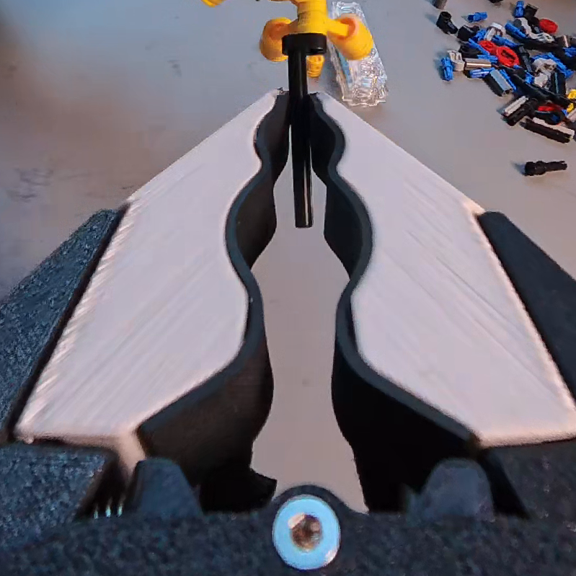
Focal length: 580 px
1. Which of the point at (27, 54) and the point at (157, 352) is at the greater distance from the camera?
The point at (27, 54)
2. Distance from camera to the point at (504, 549): does it exceed 10cm? (yes/no)
No
3. distance camera the point at (187, 529)
6cm
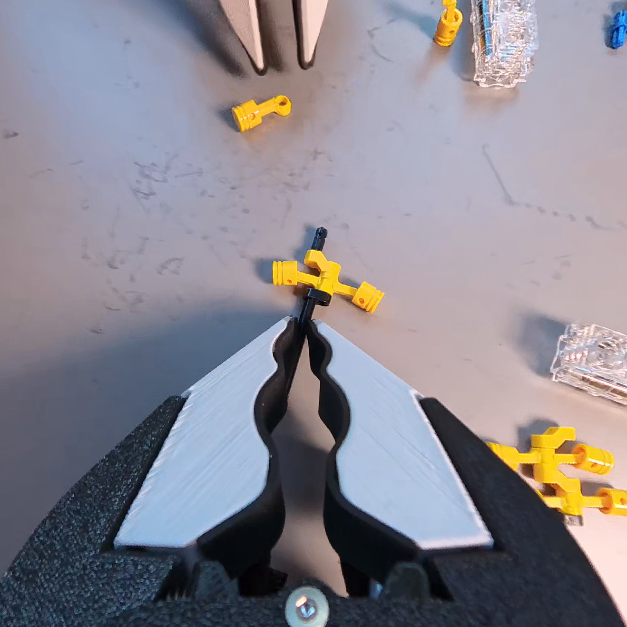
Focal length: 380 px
4. Which of the point at (615, 367) and the point at (318, 77) is at the greater distance from the camera?
The point at (318, 77)
5. Distance from camera to the point at (480, 244): does it exceed 25cm? (yes/no)
No
6. distance camera the point at (491, 93)
19cm
